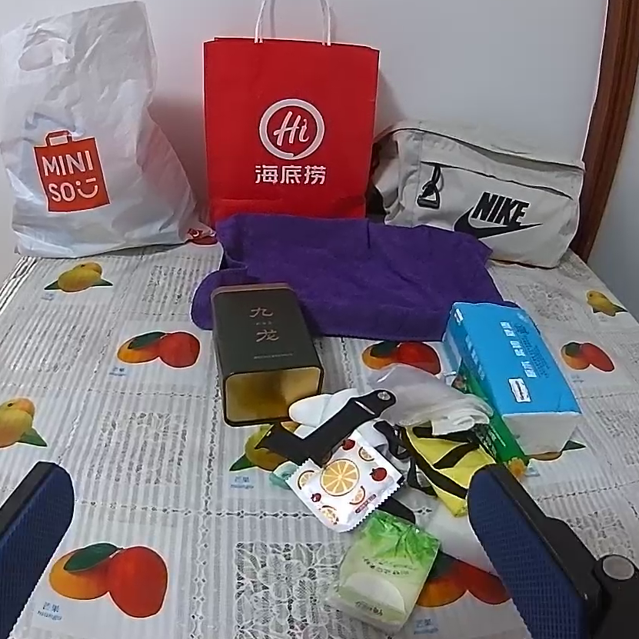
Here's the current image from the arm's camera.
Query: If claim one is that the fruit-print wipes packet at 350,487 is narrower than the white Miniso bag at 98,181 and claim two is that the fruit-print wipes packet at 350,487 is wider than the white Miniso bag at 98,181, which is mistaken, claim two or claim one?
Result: claim two
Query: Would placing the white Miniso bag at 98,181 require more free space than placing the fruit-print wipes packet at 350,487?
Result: yes
